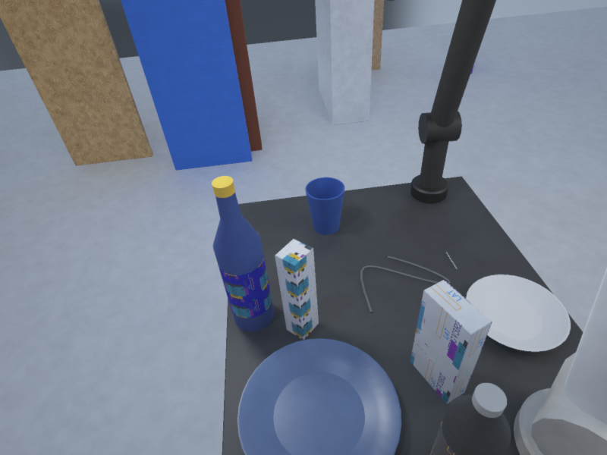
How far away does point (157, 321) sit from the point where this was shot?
163.2cm.
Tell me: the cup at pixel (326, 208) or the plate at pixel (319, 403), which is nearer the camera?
The plate.
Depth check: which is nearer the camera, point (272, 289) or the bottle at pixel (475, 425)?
The bottle at pixel (475, 425).
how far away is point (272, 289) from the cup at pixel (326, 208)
20.6cm.
